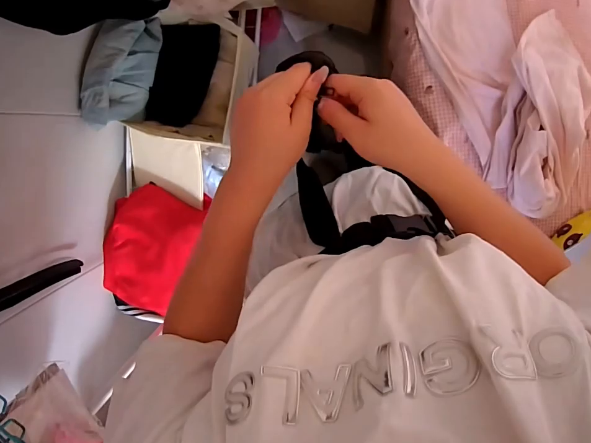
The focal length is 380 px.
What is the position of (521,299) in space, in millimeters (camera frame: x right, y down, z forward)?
(126, 46, 184)

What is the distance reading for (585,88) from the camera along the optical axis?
1.744 ft

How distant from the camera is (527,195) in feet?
1.910

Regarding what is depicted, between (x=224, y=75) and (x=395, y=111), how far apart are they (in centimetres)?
67.7

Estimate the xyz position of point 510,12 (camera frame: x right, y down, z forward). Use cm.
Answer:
(44.3, -43.2, 61.0)

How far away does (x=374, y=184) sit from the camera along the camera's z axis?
0.406 metres

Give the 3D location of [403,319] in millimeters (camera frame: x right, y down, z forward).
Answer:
(59, 55, 200)

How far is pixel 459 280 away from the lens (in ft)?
0.647

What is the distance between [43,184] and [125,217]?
244 millimetres

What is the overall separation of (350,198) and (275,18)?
3.188 ft

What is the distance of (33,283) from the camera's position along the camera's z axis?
69.3cm

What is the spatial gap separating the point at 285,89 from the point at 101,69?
0.705 meters

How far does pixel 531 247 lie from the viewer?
0.283 m

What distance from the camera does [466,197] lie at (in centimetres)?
28.1

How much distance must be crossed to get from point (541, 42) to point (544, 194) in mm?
302

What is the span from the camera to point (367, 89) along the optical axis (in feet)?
0.917

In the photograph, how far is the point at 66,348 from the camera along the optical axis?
2.451 ft
